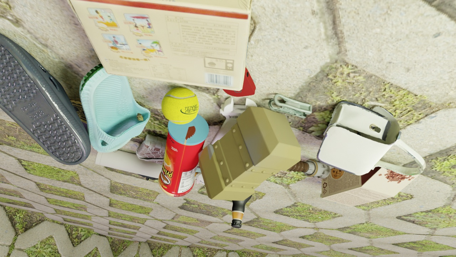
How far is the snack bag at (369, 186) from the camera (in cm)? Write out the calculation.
Edge pixels: (321, 179), (417, 176)
Actual size parallel to the image plane ≈ 22.7 cm
Size in pixels = √((417 - 321)² + (179 - 176)²) = 96 px
Focal length ≈ 330 px
Depth = focal length · actual size / size in pixels = 330 · 22.7 / 96 = 78.0 cm
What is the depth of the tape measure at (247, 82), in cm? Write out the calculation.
Edge pixels: (224, 91), (247, 69)
Actual size parallel to the image plane ≈ 5.2 cm
Size in pixels = √((247 - 224)² + (91 - 69)²) = 32 px
Depth = focal length · actual size / size in pixels = 330 · 5.2 / 32 = 53.6 cm
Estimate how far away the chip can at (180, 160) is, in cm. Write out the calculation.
Edge pixels: (197, 114), (182, 196)
Actual size parallel to the image plane ≈ 18.1 cm
Size in pixels = √((197 - 182)² + (196 - 114)²) = 83 px
Depth = focal length · actual size / size in pixels = 330 · 18.1 / 83 = 72.0 cm
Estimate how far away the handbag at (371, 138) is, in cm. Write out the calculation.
Edge pixels: (317, 158), (423, 158)
Actual size parallel to the image plane ≈ 19.1 cm
Size in pixels = 423 - 317 = 106 px
Depth = focal length · actual size / size in pixels = 330 · 19.1 / 106 = 59.5 cm
